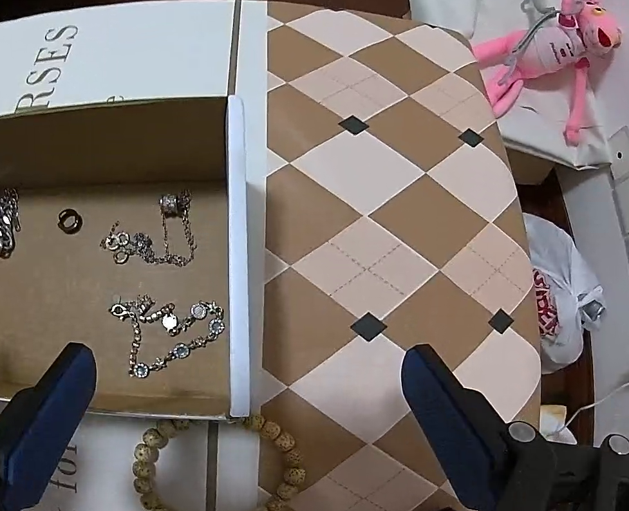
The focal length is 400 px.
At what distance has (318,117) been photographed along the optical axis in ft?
0.759

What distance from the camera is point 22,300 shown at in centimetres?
16.9

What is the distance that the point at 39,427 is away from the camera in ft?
0.216

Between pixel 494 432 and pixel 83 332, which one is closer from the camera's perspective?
pixel 494 432

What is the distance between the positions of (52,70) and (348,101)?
0.682ft

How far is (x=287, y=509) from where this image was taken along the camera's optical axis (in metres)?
0.167

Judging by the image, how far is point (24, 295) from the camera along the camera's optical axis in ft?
0.556

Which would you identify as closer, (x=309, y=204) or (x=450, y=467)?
(x=450, y=467)

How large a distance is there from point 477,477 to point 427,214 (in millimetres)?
171

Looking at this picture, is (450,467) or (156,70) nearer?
(450,467)

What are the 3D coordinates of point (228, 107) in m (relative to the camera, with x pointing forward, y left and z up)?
(0.143, 0.032, 0.057)

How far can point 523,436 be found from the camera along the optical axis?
0.240 feet

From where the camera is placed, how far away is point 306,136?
0.226 meters

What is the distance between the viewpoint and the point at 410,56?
0.263m

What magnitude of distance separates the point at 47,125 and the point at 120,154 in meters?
0.040

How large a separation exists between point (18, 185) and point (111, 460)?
6.31 inches

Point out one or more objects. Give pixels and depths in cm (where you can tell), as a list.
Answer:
- open cardboard box [71, 136]: 15.0 cm
- pink plush toy [553, 52]: 54.6 cm
- stone-set bracelet [167, 329]
- wooden bead bracelet [145, 473]
- checkered tablecloth [380, 213]: 21.9 cm
- dark ring [69, 221]

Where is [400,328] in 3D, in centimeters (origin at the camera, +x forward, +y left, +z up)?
(20.2, -4.6, -3.8)
